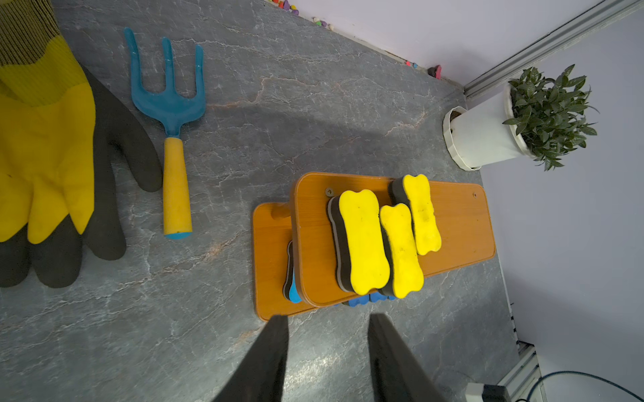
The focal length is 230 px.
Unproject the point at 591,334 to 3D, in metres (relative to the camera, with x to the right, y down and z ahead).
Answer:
(0.623, 0.299, 0.526)

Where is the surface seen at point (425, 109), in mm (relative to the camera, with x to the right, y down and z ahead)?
(245, -202, 547)

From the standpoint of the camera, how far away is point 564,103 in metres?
0.394

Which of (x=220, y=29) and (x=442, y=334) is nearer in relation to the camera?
(x=220, y=29)

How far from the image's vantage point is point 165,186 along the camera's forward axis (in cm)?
23.4

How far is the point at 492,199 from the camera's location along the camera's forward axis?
66.5 centimetres

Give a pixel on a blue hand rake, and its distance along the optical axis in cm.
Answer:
[171, 115], 25.2 cm

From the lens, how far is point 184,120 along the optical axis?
0.848ft

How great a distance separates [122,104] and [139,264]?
150mm

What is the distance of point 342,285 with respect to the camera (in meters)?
0.167

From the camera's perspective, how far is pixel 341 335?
1.062 ft

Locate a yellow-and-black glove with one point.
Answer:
(45, 145)

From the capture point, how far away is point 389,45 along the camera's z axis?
0.521 metres

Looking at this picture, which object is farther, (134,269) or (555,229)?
(555,229)

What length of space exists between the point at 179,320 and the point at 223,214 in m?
0.111

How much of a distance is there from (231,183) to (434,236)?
236 mm

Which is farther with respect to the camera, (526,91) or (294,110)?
(526,91)

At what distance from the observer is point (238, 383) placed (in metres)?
0.061

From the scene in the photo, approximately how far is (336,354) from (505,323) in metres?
0.504

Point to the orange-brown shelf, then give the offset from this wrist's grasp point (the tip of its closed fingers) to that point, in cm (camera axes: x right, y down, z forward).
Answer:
(456, 222), offset (15.7, -2.3, 17.4)
